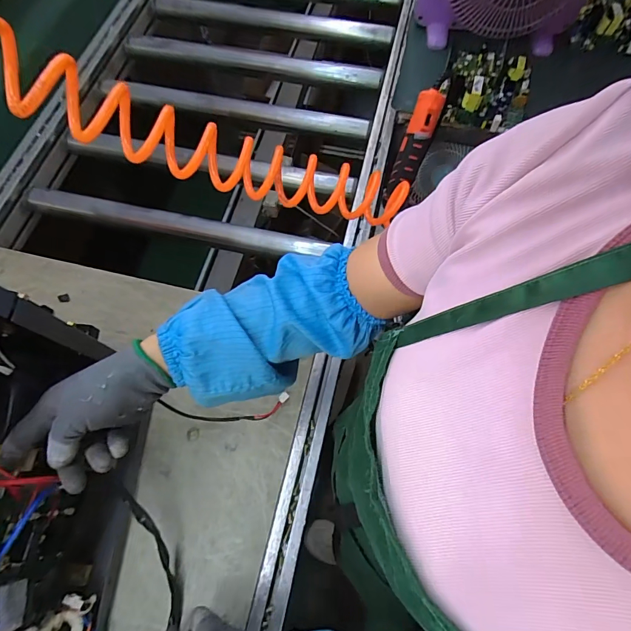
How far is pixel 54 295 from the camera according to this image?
1.996 feet

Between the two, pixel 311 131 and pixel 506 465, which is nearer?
pixel 506 465

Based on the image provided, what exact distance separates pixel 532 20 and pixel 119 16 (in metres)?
0.85

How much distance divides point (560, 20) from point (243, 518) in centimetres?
102.2

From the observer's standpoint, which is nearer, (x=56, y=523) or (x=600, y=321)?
(x=600, y=321)

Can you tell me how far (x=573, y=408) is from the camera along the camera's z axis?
172mm

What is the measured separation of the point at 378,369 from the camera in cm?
28.5

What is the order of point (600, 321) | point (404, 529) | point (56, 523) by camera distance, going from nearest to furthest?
point (600, 321) → point (404, 529) → point (56, 523)

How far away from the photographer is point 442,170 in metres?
0.84

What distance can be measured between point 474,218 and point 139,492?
515 millimetres

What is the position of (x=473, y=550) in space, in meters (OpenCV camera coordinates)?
(0.083, 0.124, 0.203)

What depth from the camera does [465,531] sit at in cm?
20.8

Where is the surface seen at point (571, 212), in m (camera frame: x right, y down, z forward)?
(0.130, -0.052, 0.194)

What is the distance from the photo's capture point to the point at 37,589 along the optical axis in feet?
1.39

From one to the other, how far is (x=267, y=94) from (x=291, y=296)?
1.26 metres

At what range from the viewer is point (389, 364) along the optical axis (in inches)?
10.85

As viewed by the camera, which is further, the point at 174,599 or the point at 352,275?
the point at 174,599

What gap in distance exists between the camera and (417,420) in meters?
0.24

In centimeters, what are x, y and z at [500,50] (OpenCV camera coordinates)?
(36.0, -51.5, 74.6)

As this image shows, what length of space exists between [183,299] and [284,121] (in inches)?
17.07

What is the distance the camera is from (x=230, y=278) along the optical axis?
0.82m

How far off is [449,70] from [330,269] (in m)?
0.62

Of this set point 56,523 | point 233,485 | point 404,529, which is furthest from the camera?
point 233,485
